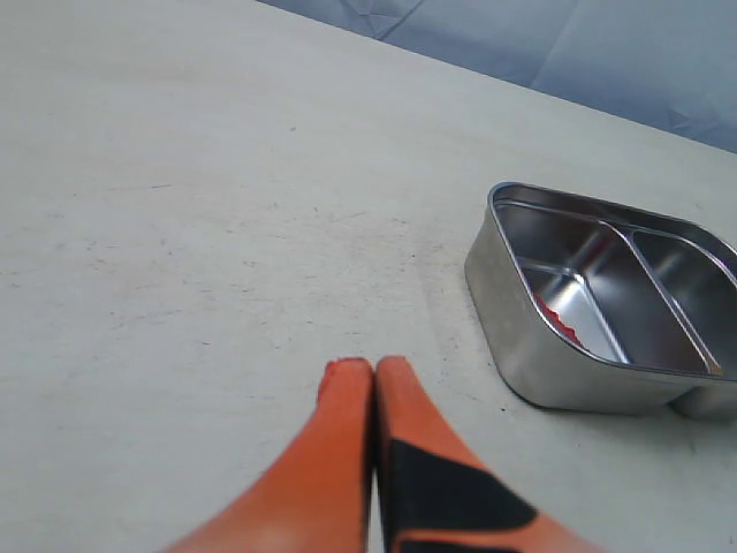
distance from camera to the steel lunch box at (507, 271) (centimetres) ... 31.9
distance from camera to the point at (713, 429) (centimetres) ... 36.0
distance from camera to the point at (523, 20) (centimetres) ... 67.5
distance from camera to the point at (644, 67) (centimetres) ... 72.2
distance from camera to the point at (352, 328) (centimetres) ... 31.4
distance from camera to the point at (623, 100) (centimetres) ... 75.4
